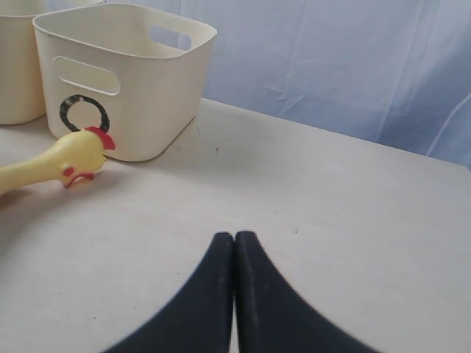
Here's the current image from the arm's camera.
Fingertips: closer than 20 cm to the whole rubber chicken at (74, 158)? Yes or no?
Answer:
No
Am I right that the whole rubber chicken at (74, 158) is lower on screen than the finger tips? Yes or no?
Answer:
No
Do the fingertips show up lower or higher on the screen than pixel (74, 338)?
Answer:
Higher
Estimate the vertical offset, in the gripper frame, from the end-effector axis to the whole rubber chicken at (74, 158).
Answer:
Down: 5.8 cm
